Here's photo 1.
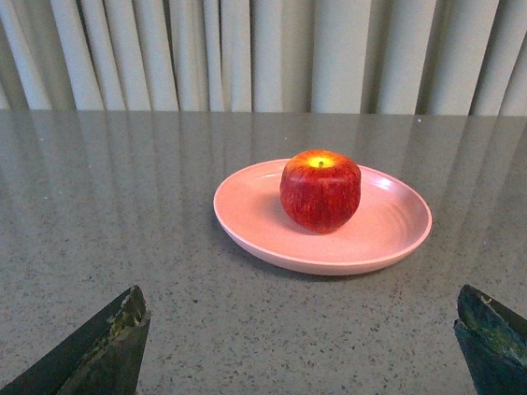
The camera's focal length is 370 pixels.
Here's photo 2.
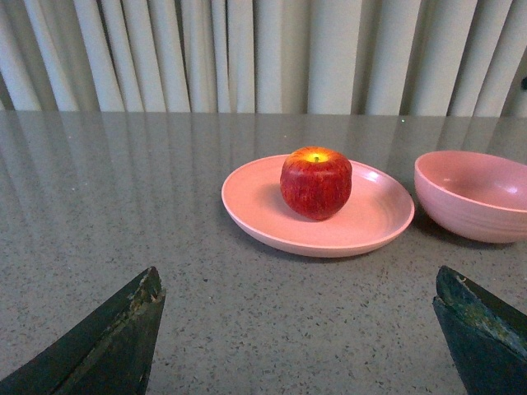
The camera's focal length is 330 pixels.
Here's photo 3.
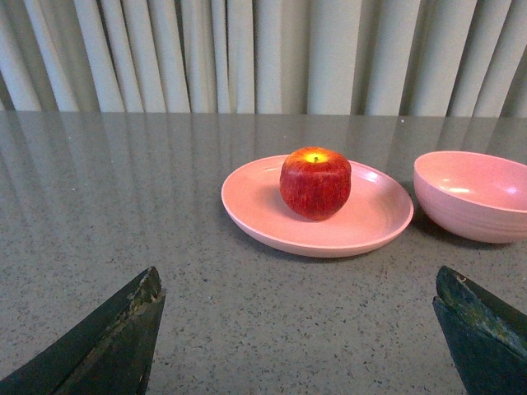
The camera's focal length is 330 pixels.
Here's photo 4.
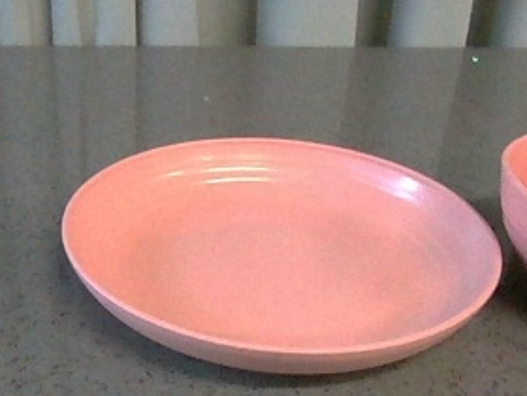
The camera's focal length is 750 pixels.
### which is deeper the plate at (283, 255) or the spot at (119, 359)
plate at (283, 255)

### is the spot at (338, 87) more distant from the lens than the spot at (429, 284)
yes

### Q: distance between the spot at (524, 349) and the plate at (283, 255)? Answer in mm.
112

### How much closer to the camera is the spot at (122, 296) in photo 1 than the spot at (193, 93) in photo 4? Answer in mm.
516

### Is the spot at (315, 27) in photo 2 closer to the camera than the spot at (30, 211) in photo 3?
no

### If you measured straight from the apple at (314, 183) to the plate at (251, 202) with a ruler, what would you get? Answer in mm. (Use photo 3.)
86

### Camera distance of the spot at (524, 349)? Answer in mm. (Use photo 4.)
321

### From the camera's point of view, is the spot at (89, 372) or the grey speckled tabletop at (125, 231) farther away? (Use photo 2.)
grey speckled tabletop at (125, 231)

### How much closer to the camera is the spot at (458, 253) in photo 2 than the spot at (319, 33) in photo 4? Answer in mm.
447

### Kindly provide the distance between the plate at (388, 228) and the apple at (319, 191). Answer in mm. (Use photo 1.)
86

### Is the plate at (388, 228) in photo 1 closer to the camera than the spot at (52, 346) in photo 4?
no

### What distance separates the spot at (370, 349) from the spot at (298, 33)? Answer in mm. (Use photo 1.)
599

